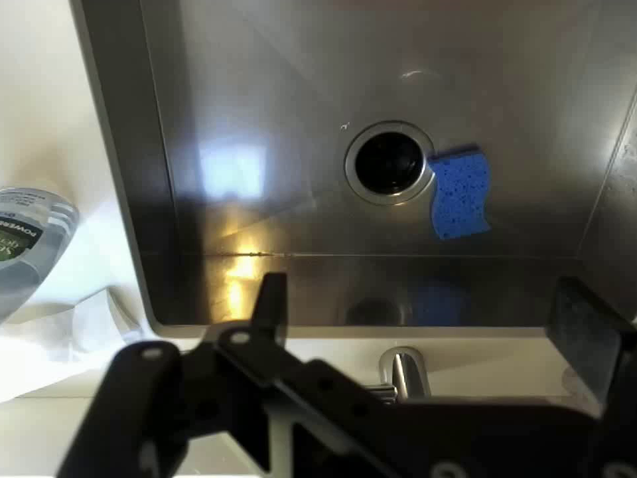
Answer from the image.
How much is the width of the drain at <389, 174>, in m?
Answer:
0.100 meters
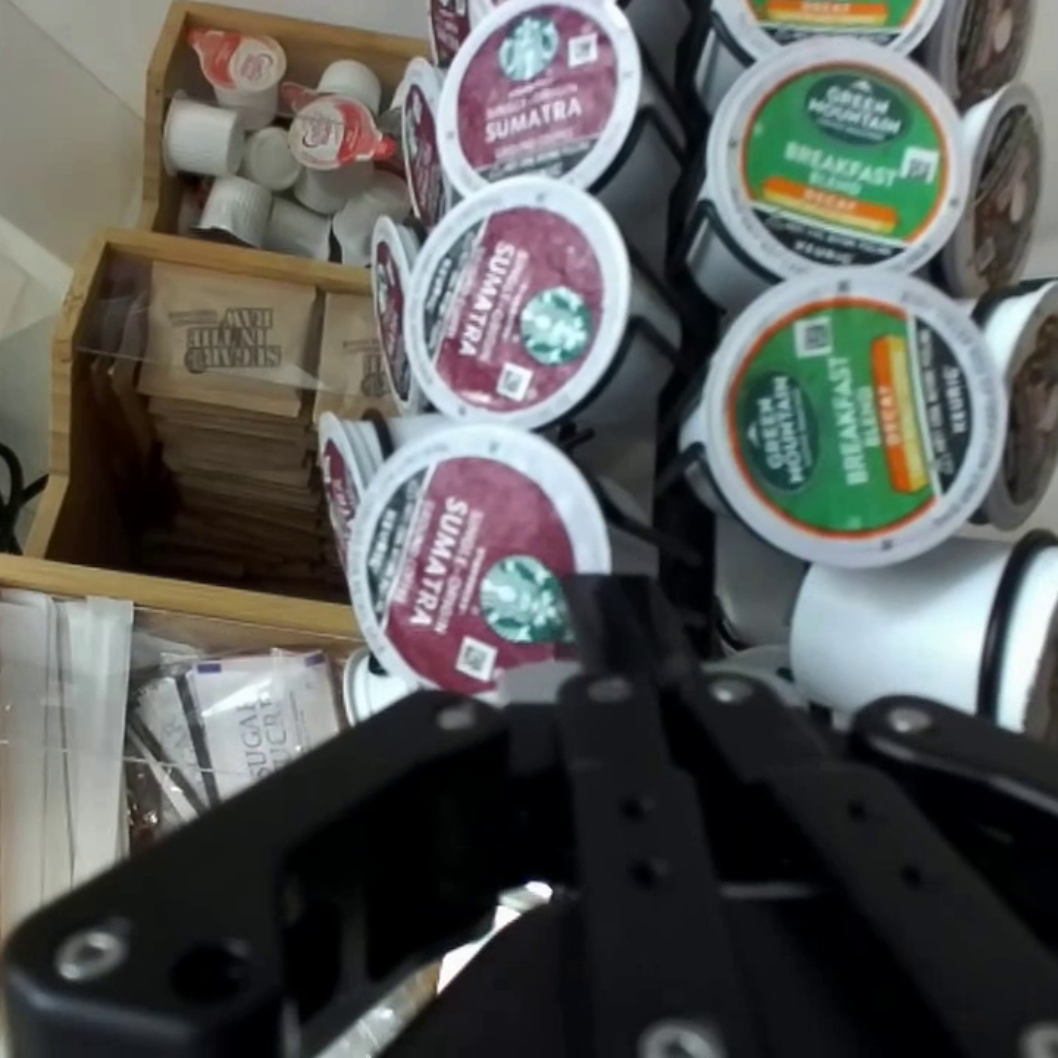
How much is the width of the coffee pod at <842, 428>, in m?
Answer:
0.047 meters
